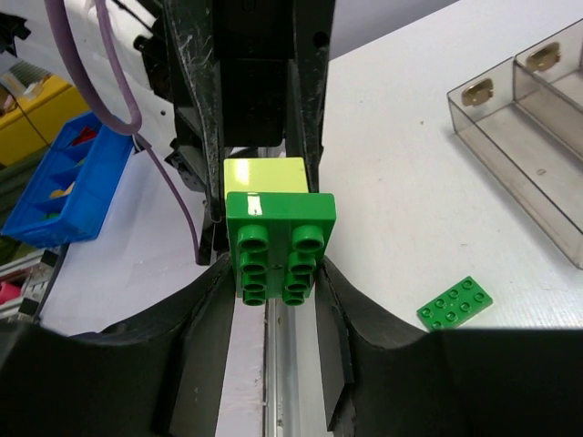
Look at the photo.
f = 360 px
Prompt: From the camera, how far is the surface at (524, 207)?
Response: The range from the camera to the surface at (524, 207) is 37.1 cm.

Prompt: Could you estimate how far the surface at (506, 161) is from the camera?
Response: The scene depth at the surface at (506, 161) is 35.2 cm.

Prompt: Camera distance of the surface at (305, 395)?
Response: Looking through the camera, the surface at (305, 395) is about 37.5 cm away.

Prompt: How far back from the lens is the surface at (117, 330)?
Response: Relative to the camera, the surface at (117, 330) sits at a depth of 7.3 cm.

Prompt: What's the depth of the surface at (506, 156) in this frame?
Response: Measured from the camera, the surface at (506, 156) is 34.9 cm away.

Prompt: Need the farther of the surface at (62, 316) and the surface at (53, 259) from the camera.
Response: Comparing how far the surface at (62, 316) and the surface at (53, 259) are from the camera, the farther is the surface at (53, 259).

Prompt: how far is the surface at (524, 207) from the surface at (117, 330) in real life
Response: A string stretched from the surface at (117, 330) to the surface at (524, 207) would measure 41.1 cm.

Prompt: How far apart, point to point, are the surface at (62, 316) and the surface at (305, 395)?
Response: Measured in 3D, the distance from the surface at (62, 316) to the surface at (305, 395) is 51.2 cm.

